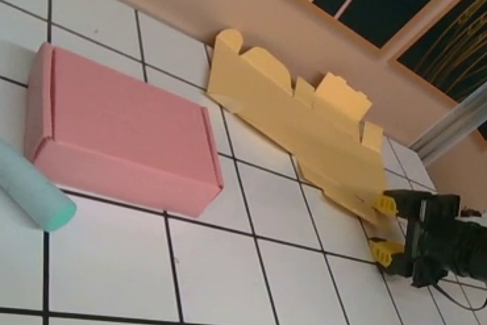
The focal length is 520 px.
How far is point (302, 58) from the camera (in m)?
0.79
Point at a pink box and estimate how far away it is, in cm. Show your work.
Position in the image: (107, 134)
Edges: (28, 103), (221, 180)
Span in the image = √((221 - 28)² + (180 - 103)²) = 208 px
True span ≈ 16.1 cm
Distance = focal length × true span / span in the image = 520 × 16.1 / 208 = 40.2 cm
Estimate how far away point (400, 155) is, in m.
0.93
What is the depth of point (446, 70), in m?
0.91
